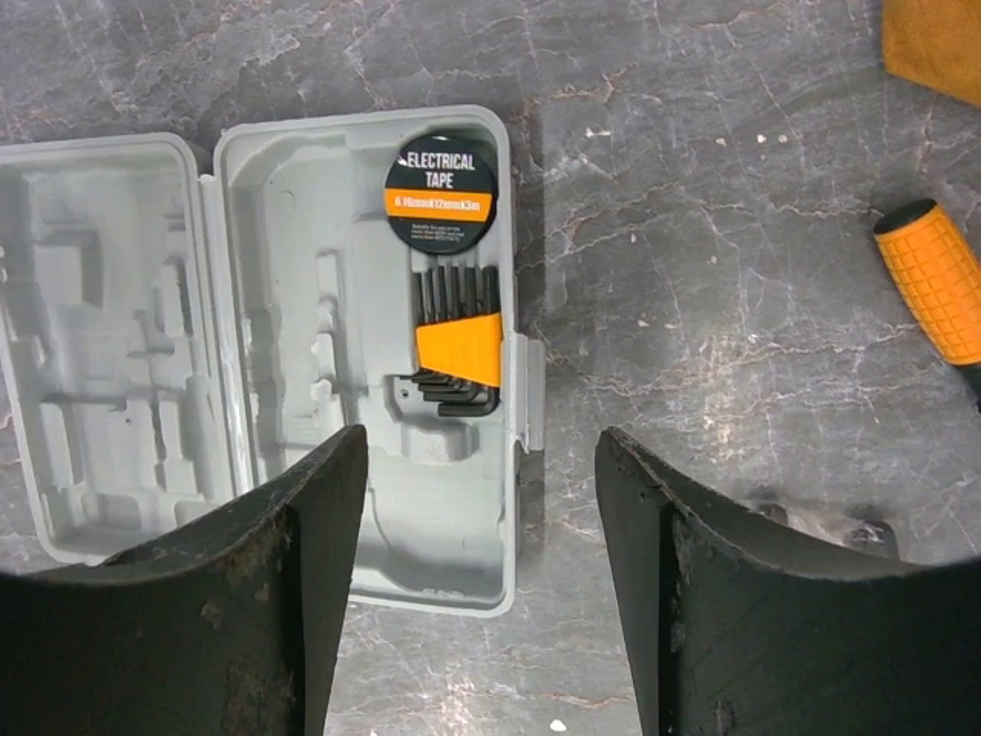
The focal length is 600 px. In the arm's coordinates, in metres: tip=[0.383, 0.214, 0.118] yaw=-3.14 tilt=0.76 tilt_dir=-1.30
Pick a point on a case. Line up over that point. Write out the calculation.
Case: pixel (203, 322)
Spot straight below the gripper: (533, 384)
Error right in the image ≈ -0.147 m
Error up in the image ≈ 0.020 m
Image right, in the arm's axes = (cos(yaw), sin(yaw)) = (cos(-3.14), sin(-3.14)) = (-1.000, -0.002)
Image up, in the arm's axes = (-sin(yaw), cos(yaw)) = (0.002, -1.000)
Move = error right * image right + error up * image up = -0.147 * (-1.000, -0.002) + 0.020 * (0.002, -1.000) = (0.147, -0.020) m
New position = tip + move = (0.383, 0.214) + (0.147, -0.020) = (0.530, 0.194) m
Distance to move = sqrt(0.147^2 + (-0.020)^2) = 0.148 m
Lined up to begin with (within 0.02 m)? 0.148 >= 0.02, so no
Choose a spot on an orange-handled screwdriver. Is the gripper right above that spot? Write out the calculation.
Orange-handled screwdriver: pixel (931, 261)
Spot straight below the gripper: (533, 384)
Error right in the image ≈ 0.128 m
Error up in the image ≈ 0.045 m
Image right, in the arm's axes = (cos(yaw), sin(yaw)) = (cos(-3.14), sin(-3.14)) = (-1.000, -0.002)
Image up, in the arm's axes = (-sin(yaw), cos(yaw)) = (0.002, -1.000)
Move = error right * image right + error up * image up = 0.128 * (-1.000, -0.002) + 0.045 * (0.002, -1.000) = (-0.128, -0.045) m
New position = tip + move = (0.383, 0.214) + (-0.128, -0.045) = (0.255, 0.169) m
Distance to move = sqrt((-0.128)^2 + (-0.045)^2) = 0.136 m
Lined up (within 0.02 m)? 0.136 >= 0.02, so no
